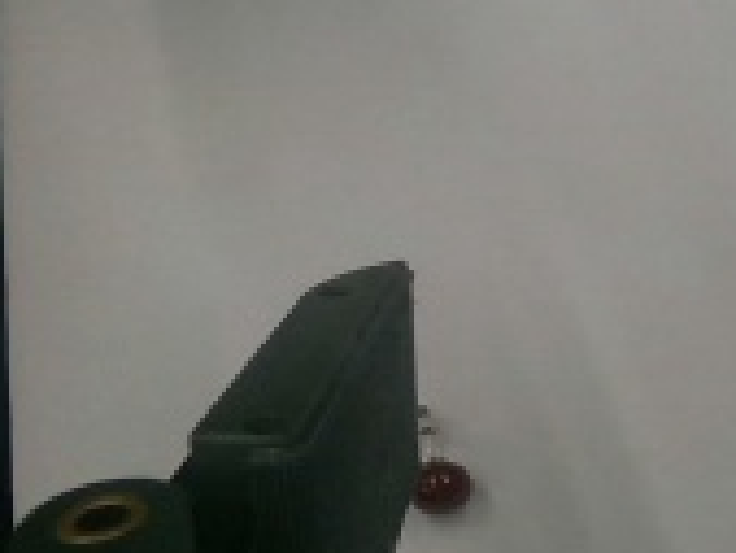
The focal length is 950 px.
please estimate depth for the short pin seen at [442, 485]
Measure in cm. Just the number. 17.0
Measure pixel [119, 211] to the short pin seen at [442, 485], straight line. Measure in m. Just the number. 0.096
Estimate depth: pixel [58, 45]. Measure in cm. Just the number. 24.5
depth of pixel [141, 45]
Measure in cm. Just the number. 24.1
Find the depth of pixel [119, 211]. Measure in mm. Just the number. 219
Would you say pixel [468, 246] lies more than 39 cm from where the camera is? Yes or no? No.
